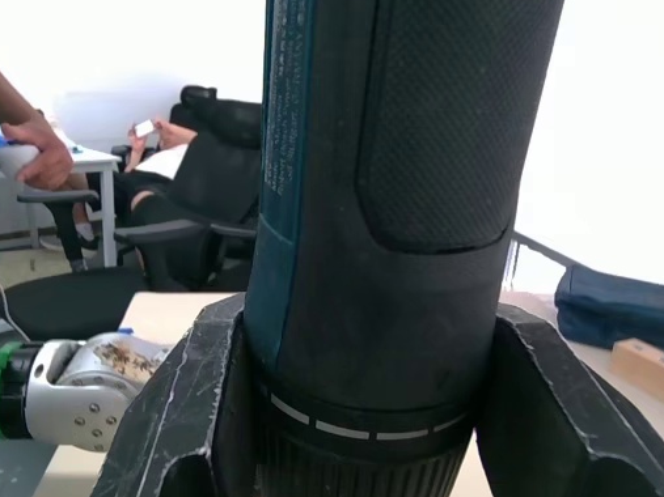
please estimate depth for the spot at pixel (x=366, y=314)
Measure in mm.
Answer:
Roughly 65 millimeters from the viewpoint.
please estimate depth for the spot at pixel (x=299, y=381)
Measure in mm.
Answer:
Roughly 71 millimeters from the viewpoint.
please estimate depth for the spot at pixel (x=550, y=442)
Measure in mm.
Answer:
Roughly 63 millimeters from the viewpoint.
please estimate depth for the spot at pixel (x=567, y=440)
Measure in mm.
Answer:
Roughly 60 millimeters from the viewpoint.
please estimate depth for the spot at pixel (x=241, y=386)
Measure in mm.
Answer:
Roughly 73 millimeters from the viewpoint.
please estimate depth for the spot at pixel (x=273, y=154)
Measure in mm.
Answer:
Roughly 67 millimeters from the viewpoint.
